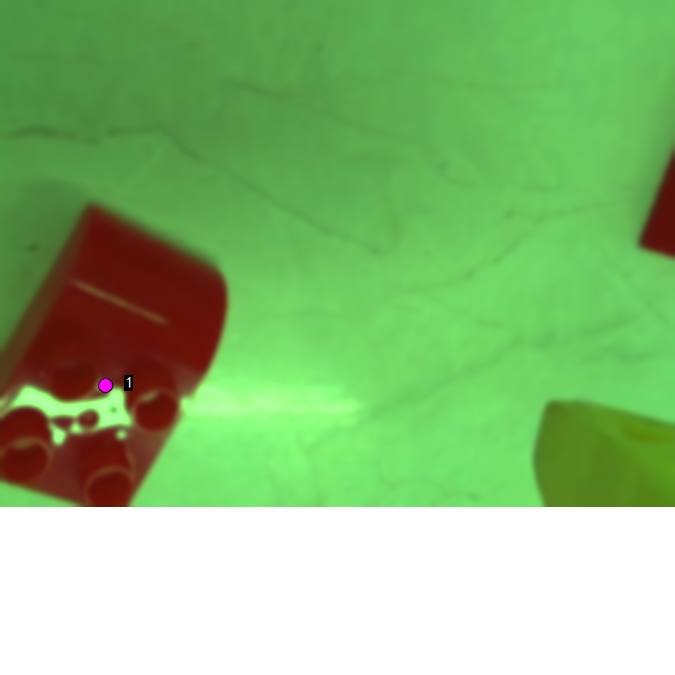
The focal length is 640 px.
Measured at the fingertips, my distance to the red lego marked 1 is 0.033 meters.
